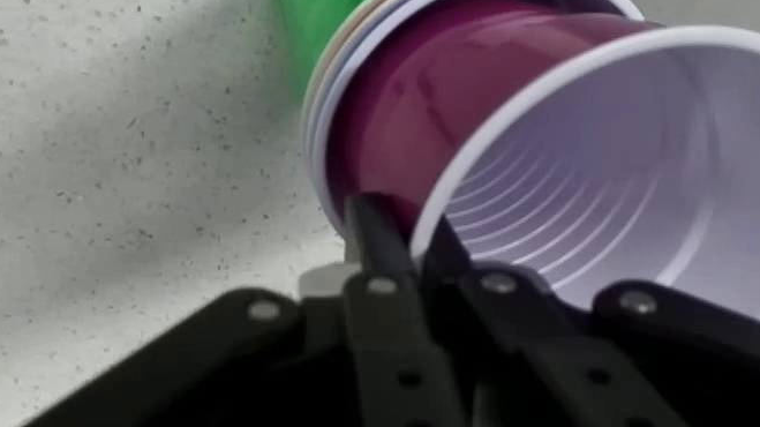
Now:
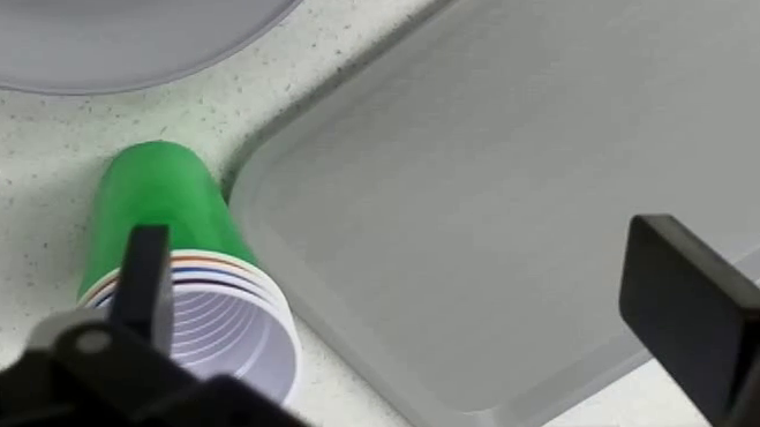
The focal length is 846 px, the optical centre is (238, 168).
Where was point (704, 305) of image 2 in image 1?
on the gripper
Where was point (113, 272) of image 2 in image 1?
[339, 34]
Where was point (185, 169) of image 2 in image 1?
out of view
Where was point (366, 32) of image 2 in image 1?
out of view
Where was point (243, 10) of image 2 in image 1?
out of view
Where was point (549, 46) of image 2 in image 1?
out of view
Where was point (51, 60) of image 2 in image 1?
out of view
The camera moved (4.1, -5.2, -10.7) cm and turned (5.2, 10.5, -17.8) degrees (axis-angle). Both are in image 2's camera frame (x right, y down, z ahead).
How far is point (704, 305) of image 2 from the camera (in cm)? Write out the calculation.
Same point in image 1: it moves with the camera, so can't triangulate
Depth by eye ~ 13.4 cm
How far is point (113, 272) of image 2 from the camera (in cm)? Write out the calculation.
Same point in image 1: (339, 34)
Lens distortion: small
Without the rotation = (339, 34) rotated by (-5.2, -10.5, 17.8) degrees = (209, 124)
Parallax in y = 124 - 272 = -148 px
Pixels from centre = 124 - 168 = -44 px
Depth = (focal length * move down - pixels from centre * move ahead) / parallax = (846 * (-5.2) - (-44) * (-10.7)) / (-148) = (-4399.2 - 470.8) / (-148) = -4870 / (-148) = 32.9 cm
